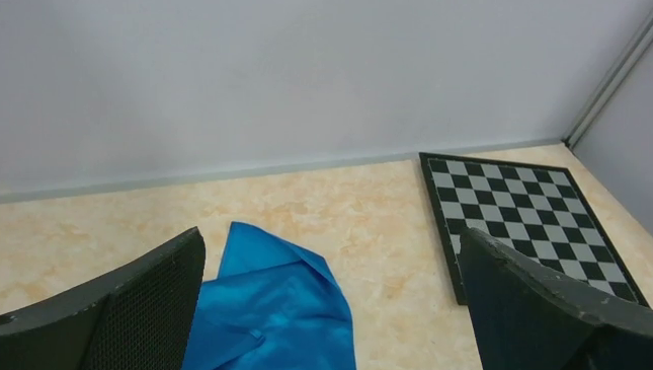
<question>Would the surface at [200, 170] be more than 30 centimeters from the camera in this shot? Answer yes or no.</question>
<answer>yes</answer>
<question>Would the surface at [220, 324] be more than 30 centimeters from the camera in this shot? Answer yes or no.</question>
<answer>yes</answer>
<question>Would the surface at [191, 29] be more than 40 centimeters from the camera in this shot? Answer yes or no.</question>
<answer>yes</answer>
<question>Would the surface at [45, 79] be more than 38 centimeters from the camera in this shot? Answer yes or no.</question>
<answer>yes</answer>
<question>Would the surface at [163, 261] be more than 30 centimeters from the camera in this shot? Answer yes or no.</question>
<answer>no</answer>
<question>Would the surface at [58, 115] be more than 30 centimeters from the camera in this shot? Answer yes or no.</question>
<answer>yes</answer>
